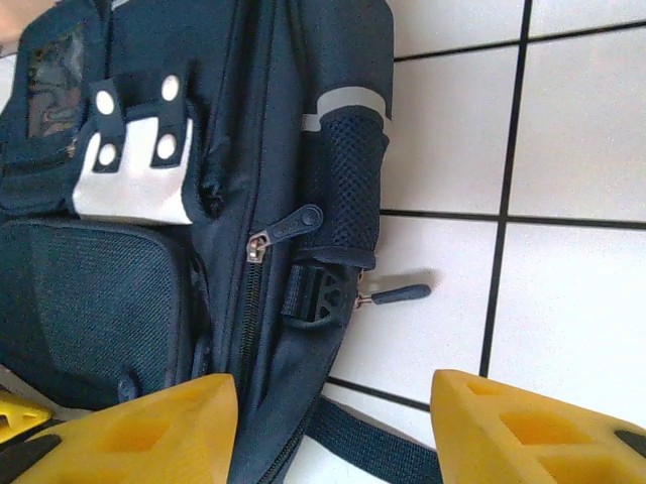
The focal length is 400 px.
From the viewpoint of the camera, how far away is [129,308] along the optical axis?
0.207 m

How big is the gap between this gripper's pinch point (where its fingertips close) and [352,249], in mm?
96

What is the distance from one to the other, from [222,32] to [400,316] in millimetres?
184

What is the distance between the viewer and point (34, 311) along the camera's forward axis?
255 millimetres

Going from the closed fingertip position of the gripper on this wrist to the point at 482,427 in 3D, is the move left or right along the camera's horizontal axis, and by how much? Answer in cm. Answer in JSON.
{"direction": "right", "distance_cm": 2.4}

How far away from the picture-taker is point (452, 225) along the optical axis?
21.2 centimetres

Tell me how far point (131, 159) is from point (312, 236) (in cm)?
12.5

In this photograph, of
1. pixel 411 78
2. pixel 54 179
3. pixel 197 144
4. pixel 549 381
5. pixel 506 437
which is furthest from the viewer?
pixel 54 179

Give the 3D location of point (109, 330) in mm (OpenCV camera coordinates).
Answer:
(-116, 46, 216)

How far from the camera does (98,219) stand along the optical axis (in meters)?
0.244

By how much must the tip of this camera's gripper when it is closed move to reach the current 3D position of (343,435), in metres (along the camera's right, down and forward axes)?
(0.009, 0.067, 0.120)

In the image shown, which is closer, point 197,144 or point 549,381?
point 549,381

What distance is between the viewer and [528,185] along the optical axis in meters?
0.198

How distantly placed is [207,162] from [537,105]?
17.3cm

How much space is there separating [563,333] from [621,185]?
7.3 centimetres

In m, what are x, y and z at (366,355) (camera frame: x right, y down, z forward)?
(0.024, 0.060, 0.219)

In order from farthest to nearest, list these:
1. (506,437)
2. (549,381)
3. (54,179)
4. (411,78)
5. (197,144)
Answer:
(54,179) → (411,78) → (197,144) → (549,381) → (506,437)

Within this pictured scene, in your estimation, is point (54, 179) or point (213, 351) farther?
point (54, 179)

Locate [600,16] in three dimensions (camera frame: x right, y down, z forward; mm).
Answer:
(140, -116, 200)

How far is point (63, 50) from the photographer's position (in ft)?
1.045

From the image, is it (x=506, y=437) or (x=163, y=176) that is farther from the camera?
(x=163, y=176)

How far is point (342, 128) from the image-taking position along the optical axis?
0.189 meters

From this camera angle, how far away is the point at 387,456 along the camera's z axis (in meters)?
0.201

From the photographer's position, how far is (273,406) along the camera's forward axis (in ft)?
0.613

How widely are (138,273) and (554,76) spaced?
0.779 feet

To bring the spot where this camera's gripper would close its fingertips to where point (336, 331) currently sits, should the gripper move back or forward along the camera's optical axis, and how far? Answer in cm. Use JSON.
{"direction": "forward", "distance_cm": 9.5}

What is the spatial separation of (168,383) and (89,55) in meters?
0.249
